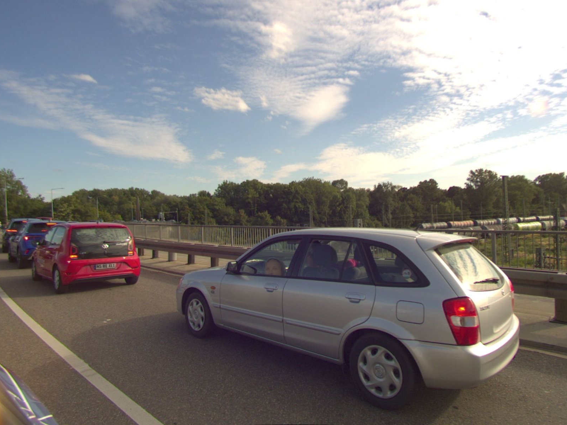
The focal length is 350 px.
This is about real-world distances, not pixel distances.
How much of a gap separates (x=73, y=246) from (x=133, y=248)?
118 cm

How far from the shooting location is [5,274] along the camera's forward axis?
10.8 metres

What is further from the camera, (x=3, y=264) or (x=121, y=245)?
(x=3, y=264)

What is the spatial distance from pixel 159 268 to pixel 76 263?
146 inches

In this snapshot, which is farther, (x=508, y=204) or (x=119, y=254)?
(x=508, y=204)

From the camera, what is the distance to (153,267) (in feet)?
37.0

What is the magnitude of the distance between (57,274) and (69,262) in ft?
1.46

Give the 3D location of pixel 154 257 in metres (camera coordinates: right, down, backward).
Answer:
(-4.64, 1.57, -12.94)

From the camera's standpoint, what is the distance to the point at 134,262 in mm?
8164

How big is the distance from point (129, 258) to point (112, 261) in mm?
416

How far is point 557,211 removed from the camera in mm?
32801

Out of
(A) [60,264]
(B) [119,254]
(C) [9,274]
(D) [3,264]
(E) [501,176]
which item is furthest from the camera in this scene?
(E) [501,176]

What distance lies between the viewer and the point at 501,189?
174 feet

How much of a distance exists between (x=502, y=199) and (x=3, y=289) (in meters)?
60.5

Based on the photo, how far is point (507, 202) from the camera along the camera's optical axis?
53050mm

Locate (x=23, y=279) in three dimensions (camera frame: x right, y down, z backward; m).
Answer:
(-6.83, 1.73, -9.57)

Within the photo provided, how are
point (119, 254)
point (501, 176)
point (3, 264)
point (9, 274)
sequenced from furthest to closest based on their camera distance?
point (501, 176)
point (3, 264)
point (9, 274)
point (119, 254)

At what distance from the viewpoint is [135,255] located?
8.21 meters

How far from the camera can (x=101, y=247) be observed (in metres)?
7.73

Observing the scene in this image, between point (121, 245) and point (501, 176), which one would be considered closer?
point (121, 245)

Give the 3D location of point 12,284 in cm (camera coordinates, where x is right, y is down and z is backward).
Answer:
(-659, 170, -888)

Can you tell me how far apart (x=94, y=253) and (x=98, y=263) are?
0.71 ft

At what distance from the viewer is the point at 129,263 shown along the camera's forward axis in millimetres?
8041
